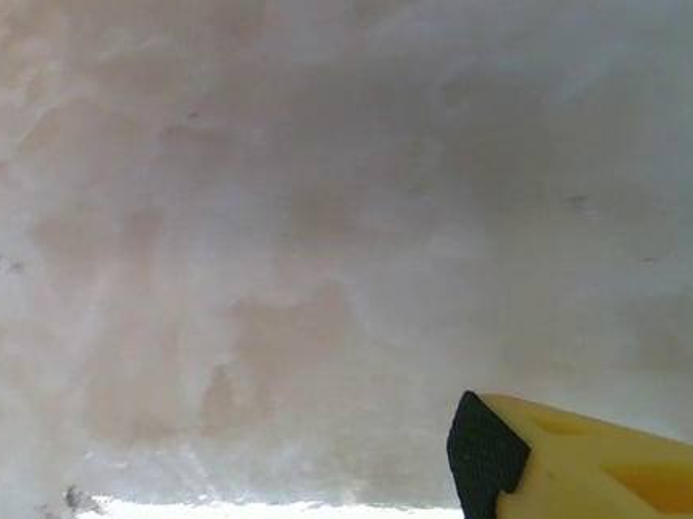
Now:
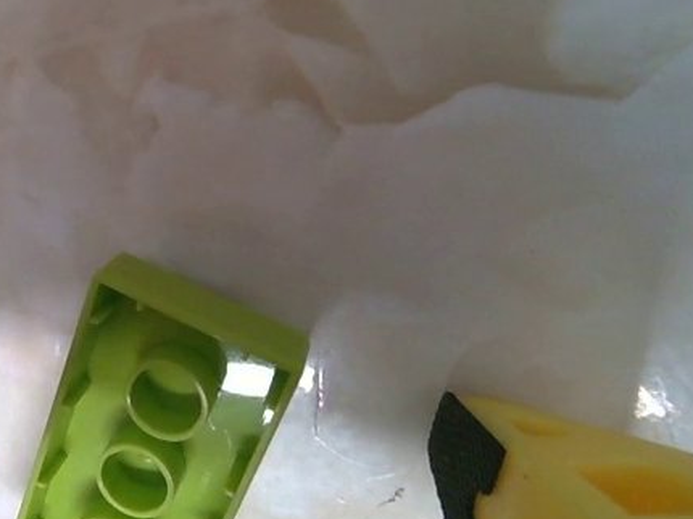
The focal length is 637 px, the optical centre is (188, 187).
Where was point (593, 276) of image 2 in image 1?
out of view
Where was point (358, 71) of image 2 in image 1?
out of view
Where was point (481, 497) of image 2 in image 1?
on the gripper
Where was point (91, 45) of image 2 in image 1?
out of view
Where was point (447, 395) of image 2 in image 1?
on the gripper
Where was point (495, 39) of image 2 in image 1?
out of view
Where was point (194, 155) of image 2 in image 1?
out of view
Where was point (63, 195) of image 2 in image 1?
out of view
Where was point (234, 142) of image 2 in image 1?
out of view
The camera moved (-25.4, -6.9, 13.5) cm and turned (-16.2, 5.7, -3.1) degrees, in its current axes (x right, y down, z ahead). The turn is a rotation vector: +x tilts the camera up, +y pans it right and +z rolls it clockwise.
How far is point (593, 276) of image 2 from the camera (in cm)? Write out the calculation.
Same point in image 1: out of view, so can't triangulate
Estimated depth: about 8.3 cm
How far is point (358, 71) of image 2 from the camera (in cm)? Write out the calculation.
Same point in image 1: out of view, so can't triangulate
Estimated depth: about 8.6 cm
